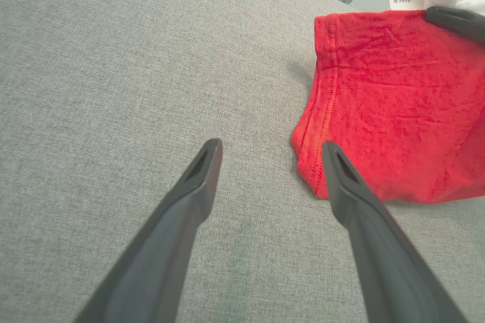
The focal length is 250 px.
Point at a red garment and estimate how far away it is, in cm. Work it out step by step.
Location: (434, 110)
Endpoints: (425, 202), (434, 26)
Apparent size = sqrt((434 - 425)^2 + (202 - 26)^2) = 176 px
Real size: about 13.6 cm
Depth = focal length * real size / apparent size = 250 * 13.6 / 176 = 19.3 cm
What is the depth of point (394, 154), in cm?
19.5
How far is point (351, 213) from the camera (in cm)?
7.7
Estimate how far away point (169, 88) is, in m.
0.184
